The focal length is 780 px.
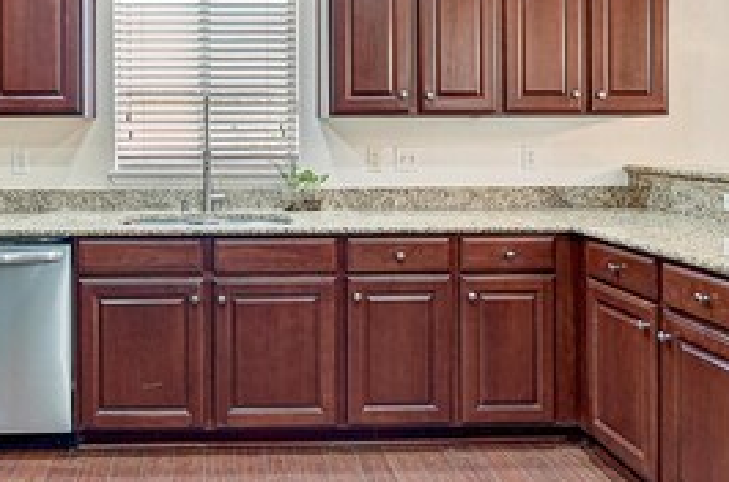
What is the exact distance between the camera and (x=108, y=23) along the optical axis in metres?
3.60

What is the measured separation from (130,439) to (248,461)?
1.67 ft

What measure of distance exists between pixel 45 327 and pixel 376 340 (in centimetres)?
137

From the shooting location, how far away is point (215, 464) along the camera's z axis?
3.19 meters

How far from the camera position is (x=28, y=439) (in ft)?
10.4

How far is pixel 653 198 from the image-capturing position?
13.4 ft

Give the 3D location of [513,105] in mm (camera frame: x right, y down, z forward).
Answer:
(650, -630, 3669)

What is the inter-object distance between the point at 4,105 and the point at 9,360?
1095 millimetres

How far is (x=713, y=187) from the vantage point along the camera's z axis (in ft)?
12.0

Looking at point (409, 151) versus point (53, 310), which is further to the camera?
point (409, 151)

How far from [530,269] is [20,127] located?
2.44 m

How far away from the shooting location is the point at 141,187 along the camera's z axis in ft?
12.2

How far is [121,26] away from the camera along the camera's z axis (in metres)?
3.59

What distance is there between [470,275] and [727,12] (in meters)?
2.05

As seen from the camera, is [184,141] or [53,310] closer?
[53,310]

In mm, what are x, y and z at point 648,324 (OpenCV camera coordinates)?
(964, 271, 3039)

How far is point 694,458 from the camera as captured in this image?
2.82 meters

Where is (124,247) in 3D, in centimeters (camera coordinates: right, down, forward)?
(-99, 3, 313)

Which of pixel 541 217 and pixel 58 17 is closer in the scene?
pixel 58 17

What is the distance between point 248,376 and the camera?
3.30 m

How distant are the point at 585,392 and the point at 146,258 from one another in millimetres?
1889
